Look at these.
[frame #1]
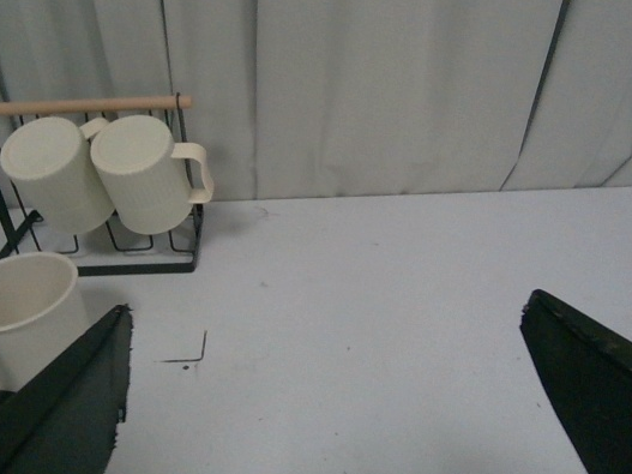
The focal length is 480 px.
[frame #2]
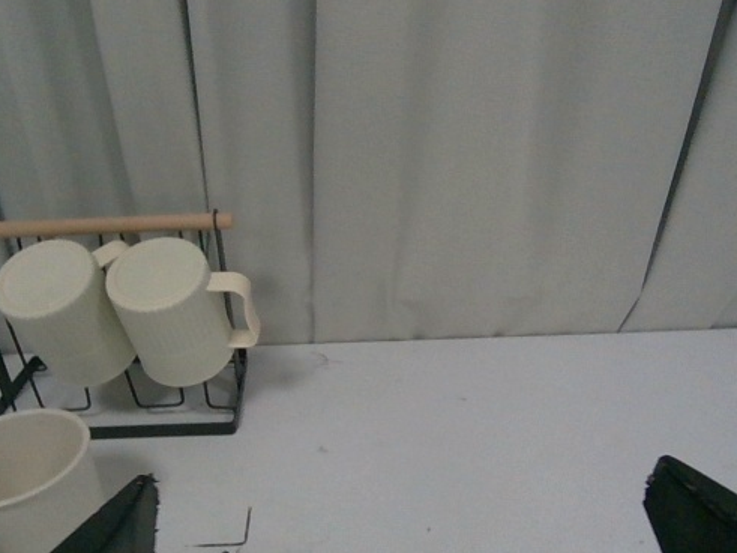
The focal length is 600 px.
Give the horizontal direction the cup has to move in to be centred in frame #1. right
